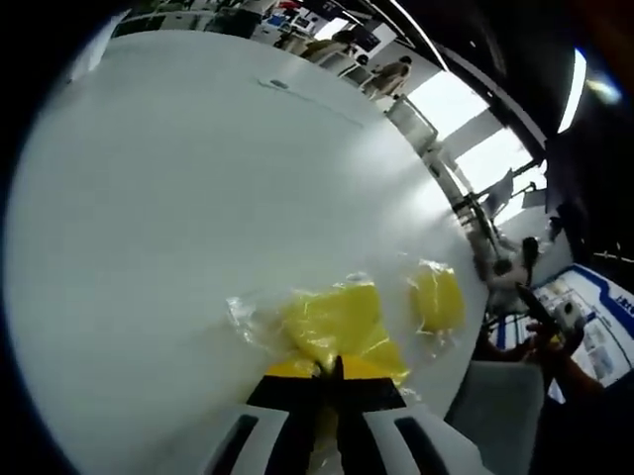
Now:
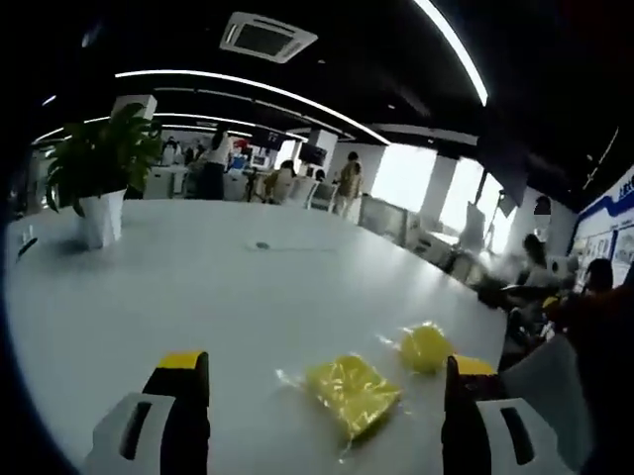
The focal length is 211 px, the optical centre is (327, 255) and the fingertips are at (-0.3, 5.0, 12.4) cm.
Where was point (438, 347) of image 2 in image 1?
[454, 307]
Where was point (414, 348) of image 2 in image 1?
[434, 300]
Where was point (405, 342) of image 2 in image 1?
[425, 284]
